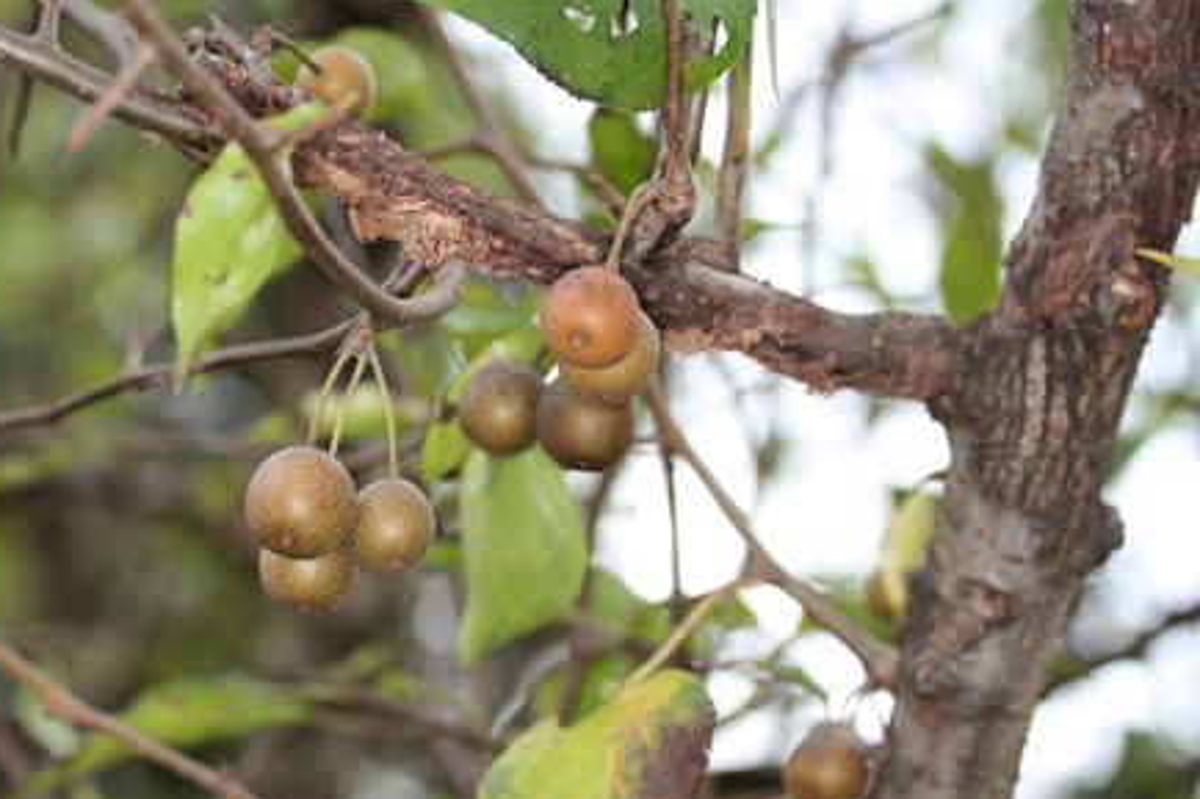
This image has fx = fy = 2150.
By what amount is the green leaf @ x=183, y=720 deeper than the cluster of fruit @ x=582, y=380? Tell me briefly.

It's 9.4 cm deeper.

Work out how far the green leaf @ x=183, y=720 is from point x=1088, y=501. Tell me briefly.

Approximately 13.9 cm.

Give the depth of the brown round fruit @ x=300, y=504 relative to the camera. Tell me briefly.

The camera is 21.8 cm from the brown round fruit @ x=300, y=504.

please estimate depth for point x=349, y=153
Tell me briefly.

Roughly 22.3 cm.

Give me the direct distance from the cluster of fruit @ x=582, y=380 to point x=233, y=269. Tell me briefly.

That's roughly 4.4 cm.

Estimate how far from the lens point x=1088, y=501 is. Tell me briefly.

Estimated at 24.5 cm.

